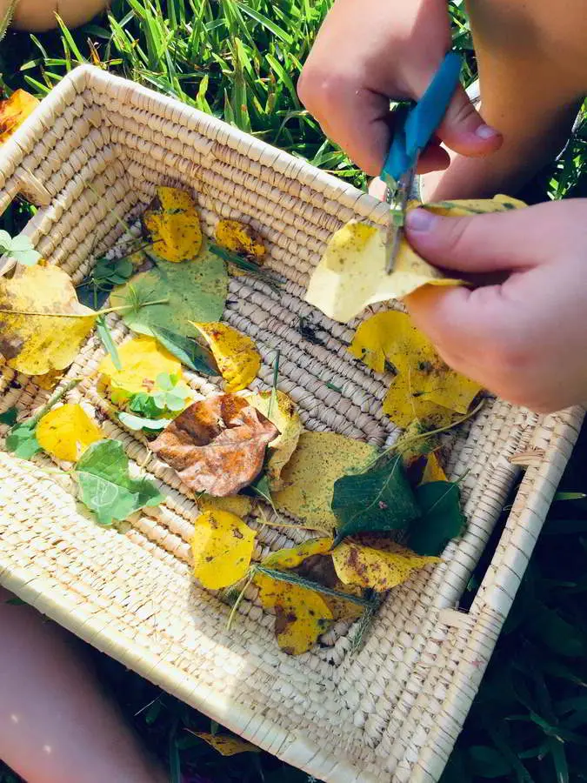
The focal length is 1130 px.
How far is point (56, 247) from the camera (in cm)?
66.2
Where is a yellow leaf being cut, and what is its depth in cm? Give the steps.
Pixel: (367, 264)
Edges: (306, 300), (520, 201)
Size in pixels = √((520 - 306)² + (300 - 201)²) = 236 px
Real size ≈ 9.8 cm
Distance = focal length × real size / size in pixels = 1130 × 9.8 / 236 = 46.9 cm
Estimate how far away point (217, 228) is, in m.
0.668
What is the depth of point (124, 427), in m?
0.664
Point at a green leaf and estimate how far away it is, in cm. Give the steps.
Pixel: (179, 294)
Edges: (114, 305), (227, 280)
Size in pixels = √((227 - 114)² + (305 - 280)²) = 116 px
Real size ≈ 7.0 cm
Distance = focal length × real size / size in pixels = 1130 × 7.0 / 116 = 68.2 cm
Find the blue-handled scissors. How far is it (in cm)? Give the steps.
Pixel: (412, 147)
Edges: (386, 271), (450, 51)
Size in pixels = √((450 - 386)² + (271 - 51)²) = 229 px
Real size ≈ 9.8 cm
Distance = focal length × real size / size in pixels = 1130 × 9.8 / 229 = 48.4 cm
